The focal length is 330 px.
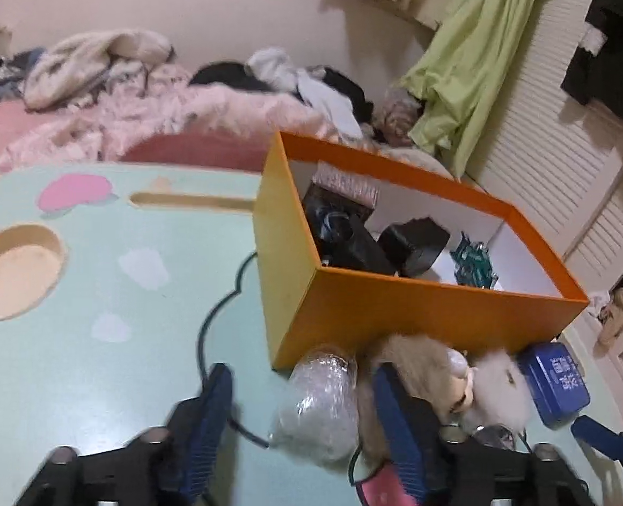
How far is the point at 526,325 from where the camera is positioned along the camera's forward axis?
17.0 cm

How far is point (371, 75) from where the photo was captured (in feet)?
4.248

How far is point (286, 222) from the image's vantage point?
0.475 ft

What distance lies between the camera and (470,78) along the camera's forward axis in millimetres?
860

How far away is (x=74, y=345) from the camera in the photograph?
122mm

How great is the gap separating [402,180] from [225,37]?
46.24 inches

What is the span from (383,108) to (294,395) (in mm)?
1280

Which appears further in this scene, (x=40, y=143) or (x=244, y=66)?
(x=244, y=66)

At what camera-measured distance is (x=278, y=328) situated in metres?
0.142

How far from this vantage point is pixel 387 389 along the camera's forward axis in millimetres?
99

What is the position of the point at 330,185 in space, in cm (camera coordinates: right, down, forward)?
(1.1, -3.8, 18.3)

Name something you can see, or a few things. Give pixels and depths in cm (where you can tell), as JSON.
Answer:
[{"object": "orange box", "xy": [411, 305], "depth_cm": 12.8}, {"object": "mint cartoon table", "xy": [35, 377], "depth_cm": 10.1}, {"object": "clear plastic wad", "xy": [319, 406]}]

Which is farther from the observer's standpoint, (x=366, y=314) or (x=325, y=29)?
(x=325, y=29)

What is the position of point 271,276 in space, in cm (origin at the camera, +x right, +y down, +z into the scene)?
(-2.0, 1.1, 16.4)

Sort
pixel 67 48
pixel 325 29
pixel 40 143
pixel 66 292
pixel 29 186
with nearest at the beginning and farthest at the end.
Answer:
pixel 66 292
pixel 29 186
pixel 40 143
pixel 67 48
pixel 325 29

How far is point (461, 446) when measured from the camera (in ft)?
0.218

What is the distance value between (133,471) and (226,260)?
0.486 ft

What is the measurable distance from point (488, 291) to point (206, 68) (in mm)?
1118
